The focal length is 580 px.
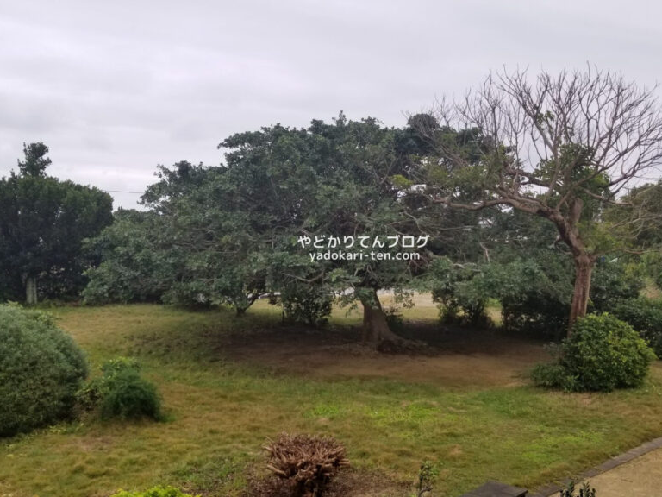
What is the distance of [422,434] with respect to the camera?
21.5 feet

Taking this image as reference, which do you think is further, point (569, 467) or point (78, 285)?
point (78, 285)

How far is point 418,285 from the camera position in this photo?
31.5 feet

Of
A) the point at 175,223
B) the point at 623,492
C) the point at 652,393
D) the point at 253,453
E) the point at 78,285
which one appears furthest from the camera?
the point at 78,285

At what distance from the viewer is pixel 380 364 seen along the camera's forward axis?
1085 cm

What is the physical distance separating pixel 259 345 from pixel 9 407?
6.53 m

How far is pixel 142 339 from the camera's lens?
13.4 m

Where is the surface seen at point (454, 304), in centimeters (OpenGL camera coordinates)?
(283, -127, -1302)

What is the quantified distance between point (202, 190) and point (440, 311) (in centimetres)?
791

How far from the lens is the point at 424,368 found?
34.5 feet

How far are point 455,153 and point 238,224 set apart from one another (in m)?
4.22

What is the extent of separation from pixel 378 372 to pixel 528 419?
3.45 meters

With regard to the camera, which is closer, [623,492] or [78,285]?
[623,492]

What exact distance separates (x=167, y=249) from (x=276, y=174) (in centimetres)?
252

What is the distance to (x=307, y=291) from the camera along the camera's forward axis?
10.0m

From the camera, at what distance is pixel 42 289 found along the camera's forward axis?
20398 millimetres

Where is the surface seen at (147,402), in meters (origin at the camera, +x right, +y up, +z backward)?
(-2.26, -1.91, -7.27)

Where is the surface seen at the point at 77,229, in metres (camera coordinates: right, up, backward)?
(-8.45, 0.65, -19.72)

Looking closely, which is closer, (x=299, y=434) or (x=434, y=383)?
(x=299, y=434)

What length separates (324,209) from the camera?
10281 mm

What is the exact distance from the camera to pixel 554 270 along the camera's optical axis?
36.1ft

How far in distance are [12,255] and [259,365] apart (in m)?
12.2

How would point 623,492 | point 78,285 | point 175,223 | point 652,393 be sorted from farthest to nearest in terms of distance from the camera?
1. point 78,285
2. point 175,223
3. point 652,393
4. point 623,492
